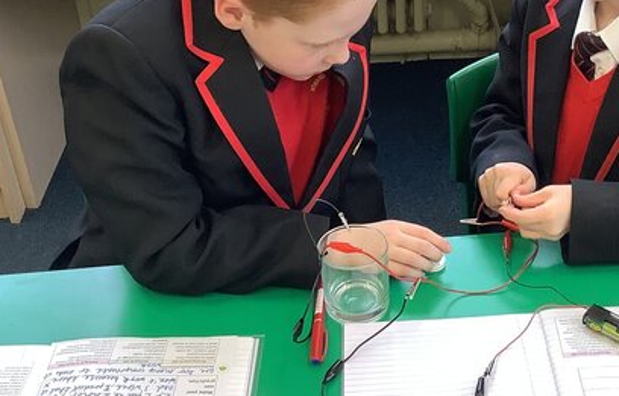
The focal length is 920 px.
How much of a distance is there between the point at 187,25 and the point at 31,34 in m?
1.51

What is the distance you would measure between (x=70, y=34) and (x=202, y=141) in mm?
1810

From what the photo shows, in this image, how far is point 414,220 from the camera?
2.39 m

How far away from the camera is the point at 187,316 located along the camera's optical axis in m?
1.12

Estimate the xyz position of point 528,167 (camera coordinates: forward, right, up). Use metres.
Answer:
(1.30, 0.31, 0.04)

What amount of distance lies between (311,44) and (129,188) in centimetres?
29

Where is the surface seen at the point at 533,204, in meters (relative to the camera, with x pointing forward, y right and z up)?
(1.13, 0.28, -0.01)

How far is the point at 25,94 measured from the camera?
2.52 meters

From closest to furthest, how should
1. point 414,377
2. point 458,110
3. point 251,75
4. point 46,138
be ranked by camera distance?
point 414,377
point 251,75
point 458,110
point 46,138

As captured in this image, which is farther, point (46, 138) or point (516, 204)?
point (46, 138)

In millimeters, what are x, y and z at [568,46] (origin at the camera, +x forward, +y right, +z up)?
(1301, 374, 220)

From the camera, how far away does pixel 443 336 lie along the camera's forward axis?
104cm

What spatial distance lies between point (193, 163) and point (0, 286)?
28cm

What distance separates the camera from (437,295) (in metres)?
1.10

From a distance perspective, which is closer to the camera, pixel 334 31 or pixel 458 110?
pixel 334 31

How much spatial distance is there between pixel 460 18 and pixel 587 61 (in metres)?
1.72

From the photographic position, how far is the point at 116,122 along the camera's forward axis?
1161 millimetres

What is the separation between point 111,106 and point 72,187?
1.59 metres

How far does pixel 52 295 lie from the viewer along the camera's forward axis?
1165 mm

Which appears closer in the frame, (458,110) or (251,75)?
(251,75)

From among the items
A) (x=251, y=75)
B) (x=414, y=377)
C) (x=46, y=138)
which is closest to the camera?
(x=414, y=377)

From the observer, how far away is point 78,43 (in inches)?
45.9

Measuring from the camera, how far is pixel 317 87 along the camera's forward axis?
1.34 m
